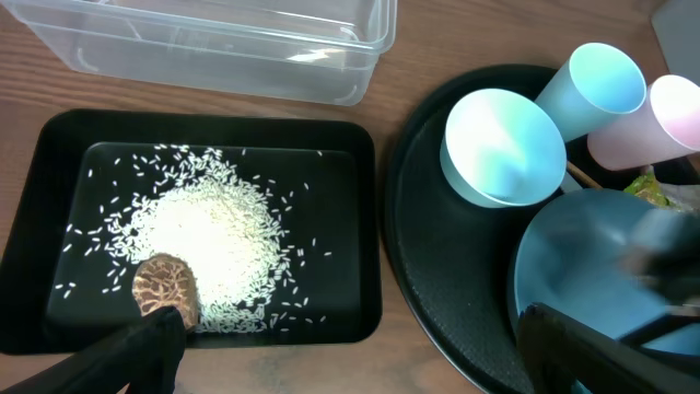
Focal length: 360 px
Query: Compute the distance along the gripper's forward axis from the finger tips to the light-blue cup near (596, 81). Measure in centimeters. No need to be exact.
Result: approx. 30 cm
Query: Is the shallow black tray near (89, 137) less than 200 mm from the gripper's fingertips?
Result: no
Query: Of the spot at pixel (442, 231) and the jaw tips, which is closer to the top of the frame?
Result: the spot at pixel (442, 231)
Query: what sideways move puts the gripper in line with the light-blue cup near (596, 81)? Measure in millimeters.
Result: 245 mm right
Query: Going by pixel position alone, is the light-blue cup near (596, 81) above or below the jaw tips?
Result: above
